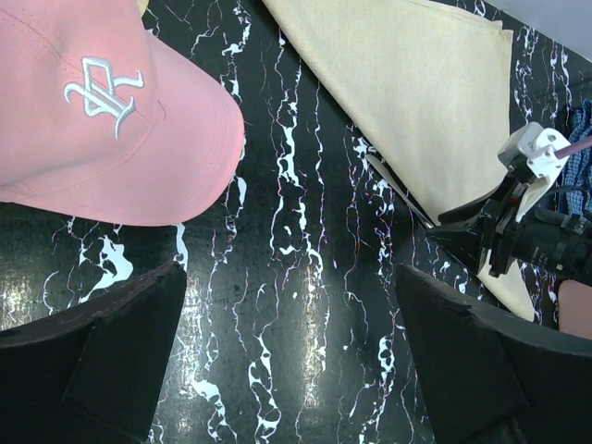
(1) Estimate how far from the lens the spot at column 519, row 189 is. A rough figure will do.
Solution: Estimated at 33 centimeters.
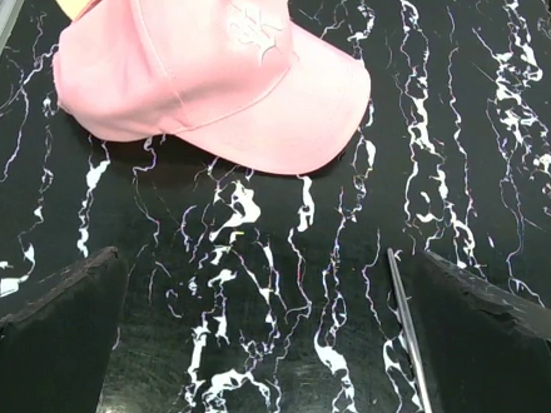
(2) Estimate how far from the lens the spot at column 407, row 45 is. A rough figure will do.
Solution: Estimated at 51 centimeters.
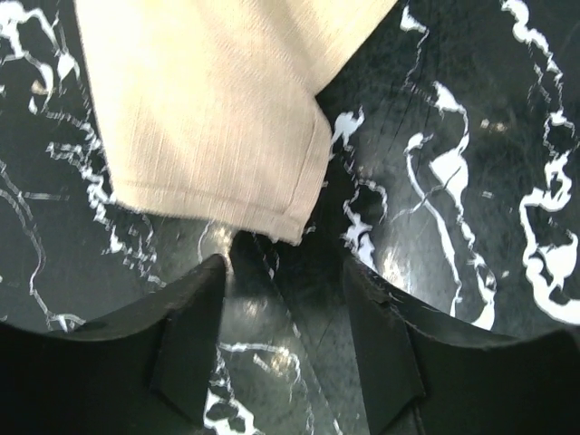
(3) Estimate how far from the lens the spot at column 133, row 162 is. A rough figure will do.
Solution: Estimated at 14 centimeters.
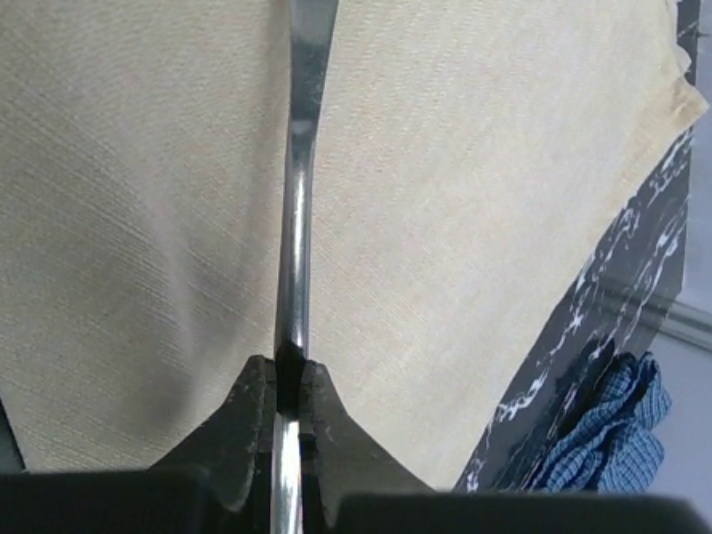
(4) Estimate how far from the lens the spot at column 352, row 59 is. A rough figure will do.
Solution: Estimated at 15 centimeters.
